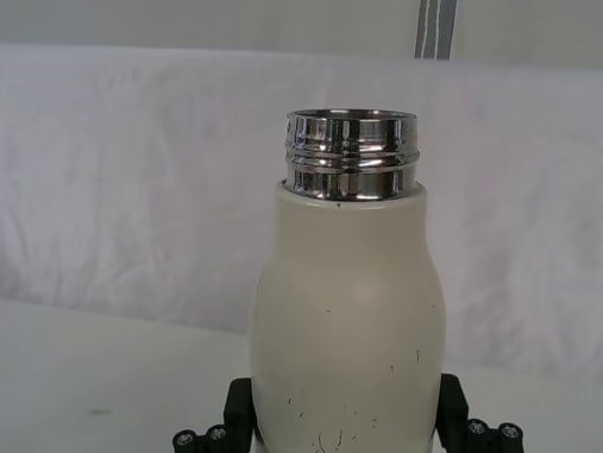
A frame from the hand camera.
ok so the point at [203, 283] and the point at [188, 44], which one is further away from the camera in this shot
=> The point at [188, 44].
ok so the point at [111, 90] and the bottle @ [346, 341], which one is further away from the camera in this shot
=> The point at [111, 90].
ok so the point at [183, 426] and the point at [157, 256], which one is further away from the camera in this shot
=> The point at [157, 256].
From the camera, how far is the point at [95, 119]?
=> 23.4 in.
